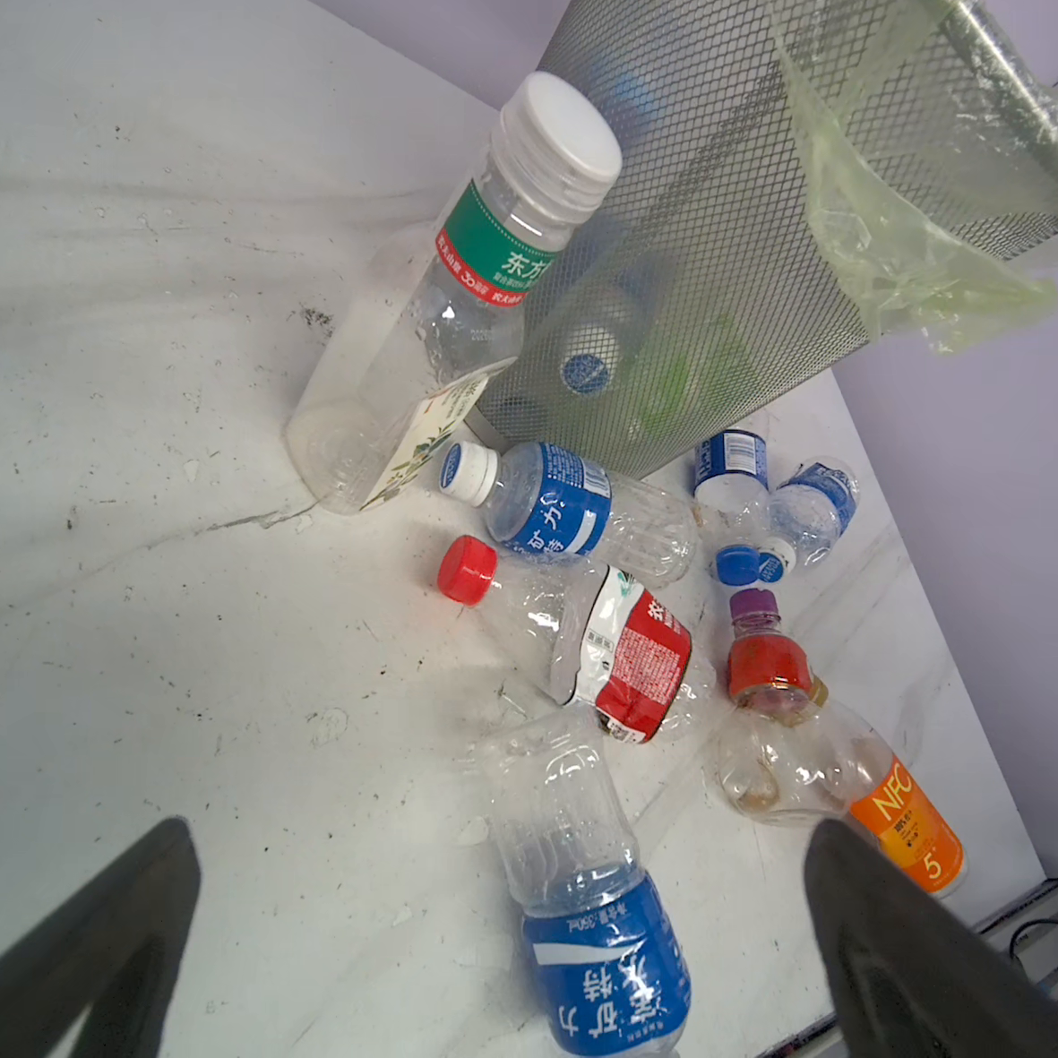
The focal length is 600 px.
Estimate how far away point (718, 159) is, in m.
0.235
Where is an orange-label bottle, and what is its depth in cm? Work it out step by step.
Pixel: (900, 812)
Edge pixels: (877, 788), (956, 880)
Size in the image = sqrt((956 - 877)^2 + (880 - 788)^2) = 121 px
Real size ≈ 7.8 cm
Depth = focal length * real size / size in the image = 600 * 7.8 / 121 = 38.7 cm
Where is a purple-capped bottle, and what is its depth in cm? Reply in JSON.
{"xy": [767, 653], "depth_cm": 40.0}
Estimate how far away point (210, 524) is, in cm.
27.9
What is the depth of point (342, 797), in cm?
26.3
